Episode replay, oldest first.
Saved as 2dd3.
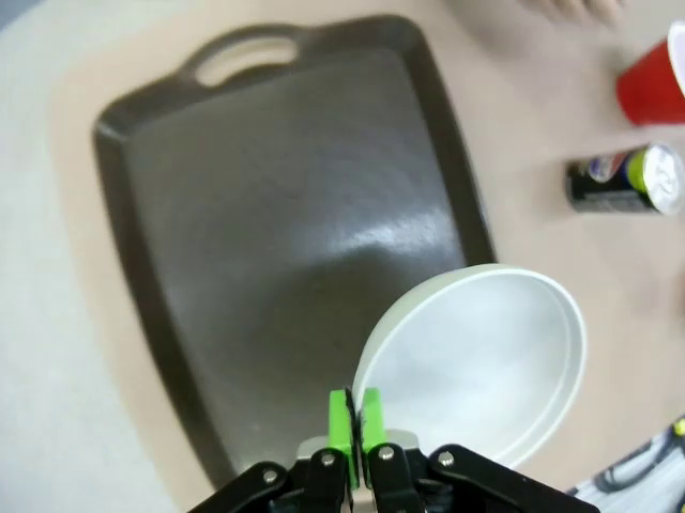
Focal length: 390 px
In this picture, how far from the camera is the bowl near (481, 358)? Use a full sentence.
The bowl near (481, 358) lies at roughly 15.9 centimeters from the camera.
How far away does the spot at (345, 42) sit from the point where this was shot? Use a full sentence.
The spot at (345, 42) appears at a camera distance of 28.0 centimeters.
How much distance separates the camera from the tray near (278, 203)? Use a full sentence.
The tray near (278, 203) appears at a camera distance of 29.7 centimeters.
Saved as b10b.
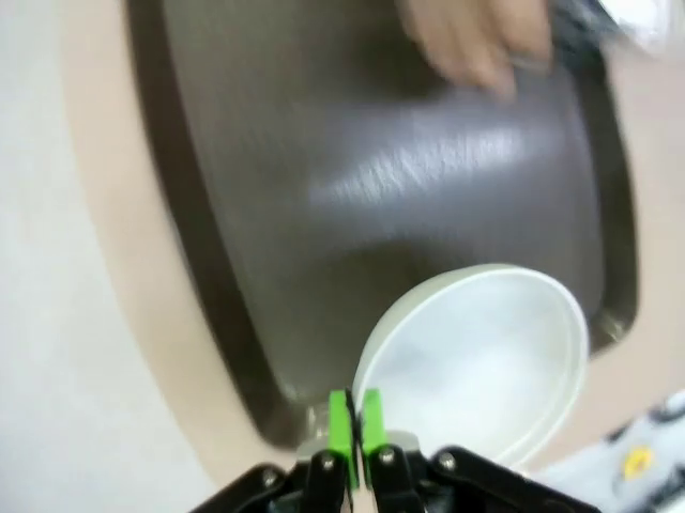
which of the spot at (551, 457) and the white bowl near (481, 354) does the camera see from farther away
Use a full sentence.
Between the white bowl near (481, 354) and the spot at (551, 457), the one that lies farther from the camera is the spot at (551, 457).
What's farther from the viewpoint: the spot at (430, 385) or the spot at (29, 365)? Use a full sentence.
Of the spot at (430, 385) and the spot at (29, 365), the one with the larger depth is the spot at (29, 365).
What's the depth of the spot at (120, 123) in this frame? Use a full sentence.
Looking through the camera, the spot at (120, 123) is about 20.0 centimeters away.
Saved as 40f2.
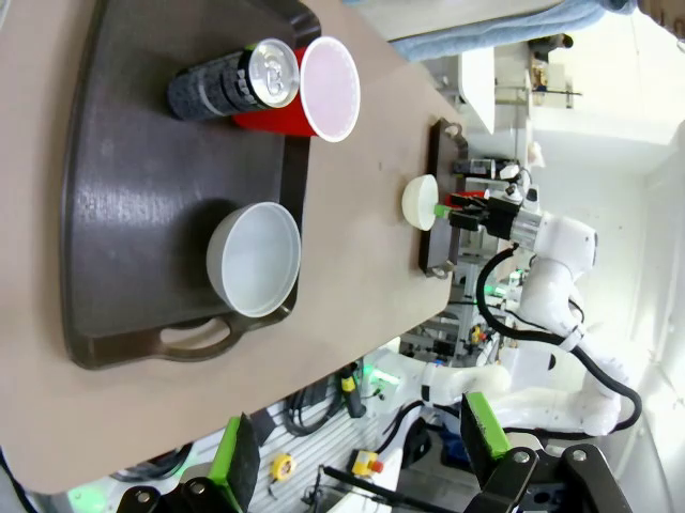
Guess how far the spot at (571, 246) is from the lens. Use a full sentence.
The depth of the spot at (571, 246) is 63.6 centimeters.
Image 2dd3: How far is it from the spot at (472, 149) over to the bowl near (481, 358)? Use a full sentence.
Measured point to point, the spot at (472, 149) and the bowl near (481, 358) are 20.6 centimeters apart.
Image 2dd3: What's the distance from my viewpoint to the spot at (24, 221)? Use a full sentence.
The distance from the camera to the spot at (24, 221) is 28.6 centimeters.
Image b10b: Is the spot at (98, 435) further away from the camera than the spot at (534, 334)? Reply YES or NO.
YES
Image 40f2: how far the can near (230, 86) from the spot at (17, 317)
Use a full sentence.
Between the can near (230, 86) and the spot at (17, 317), the distance is 23.1 centimeters.
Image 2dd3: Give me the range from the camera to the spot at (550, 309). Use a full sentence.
Relative to the camera, the spot at (550, 309) sits at a depth of 14.5 centimeters.
